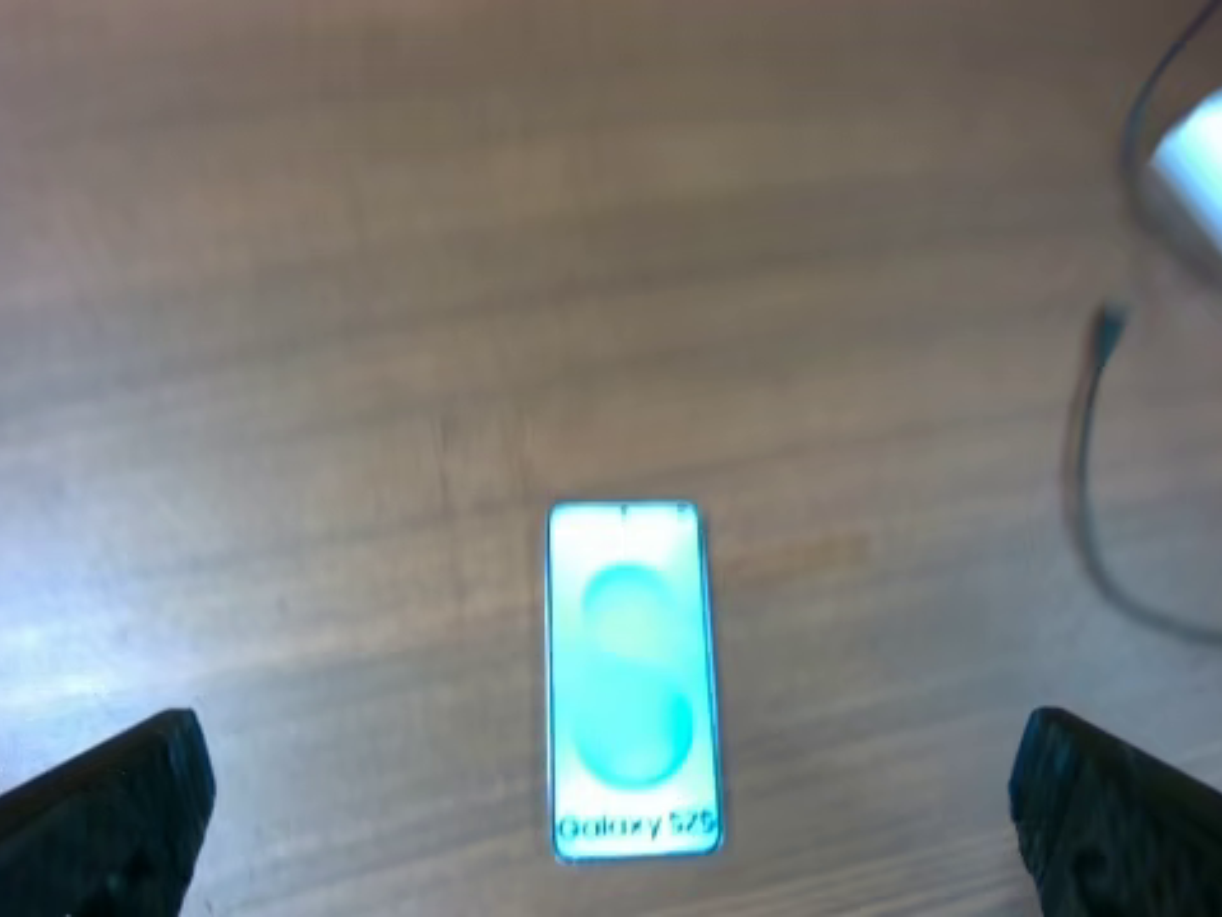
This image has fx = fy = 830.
How wide should I open the fingers to get around the phone?
Looks like 7.3 cm.
What is the length of the phone at its widest or tallest, whichever is longer?
It's about 14.8 cm long.
How far is the phone from me, looking through this camera?
Its depth is about 34.3 cm.
